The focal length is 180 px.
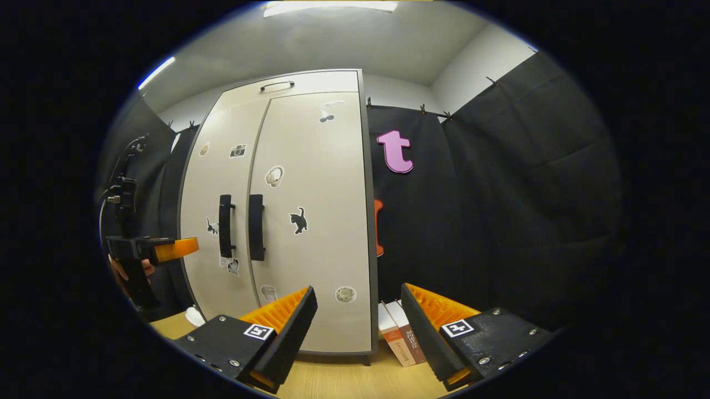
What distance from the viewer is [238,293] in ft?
0.952

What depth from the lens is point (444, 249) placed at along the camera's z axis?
818 millimetres

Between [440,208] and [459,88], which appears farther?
[459,88]

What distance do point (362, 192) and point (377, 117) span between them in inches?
32.29

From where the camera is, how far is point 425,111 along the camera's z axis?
990 millimetres

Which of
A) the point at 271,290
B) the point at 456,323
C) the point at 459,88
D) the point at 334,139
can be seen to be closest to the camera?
the point at 456,323

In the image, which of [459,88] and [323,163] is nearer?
[323,163]

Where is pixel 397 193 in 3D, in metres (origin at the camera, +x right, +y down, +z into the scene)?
(0.207, -0.058, 0.862)

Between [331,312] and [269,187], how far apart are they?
0.330m

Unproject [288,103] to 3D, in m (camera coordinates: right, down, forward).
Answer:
(-0.188, -0.316, 0.389)

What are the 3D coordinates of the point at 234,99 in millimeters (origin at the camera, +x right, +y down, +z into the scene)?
(-412, -402, 386)

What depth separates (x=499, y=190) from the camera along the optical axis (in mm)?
638

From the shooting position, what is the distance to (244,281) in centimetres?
29.7

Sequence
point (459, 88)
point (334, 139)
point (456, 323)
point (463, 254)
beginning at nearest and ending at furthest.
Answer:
point (456, 323) → point (334, 139) → point (463, 254) → point (459, 88)

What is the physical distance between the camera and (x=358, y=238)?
0.345 meters

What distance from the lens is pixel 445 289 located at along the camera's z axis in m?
0.774

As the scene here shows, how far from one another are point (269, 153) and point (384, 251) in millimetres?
693

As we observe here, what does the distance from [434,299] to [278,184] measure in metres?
0.348

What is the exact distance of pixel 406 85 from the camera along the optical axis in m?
1.572

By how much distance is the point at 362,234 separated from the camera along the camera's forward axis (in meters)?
0.348

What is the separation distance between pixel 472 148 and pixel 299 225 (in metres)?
0.987

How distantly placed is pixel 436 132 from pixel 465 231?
2.325ft

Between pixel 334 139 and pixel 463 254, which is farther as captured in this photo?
pixel 463 254
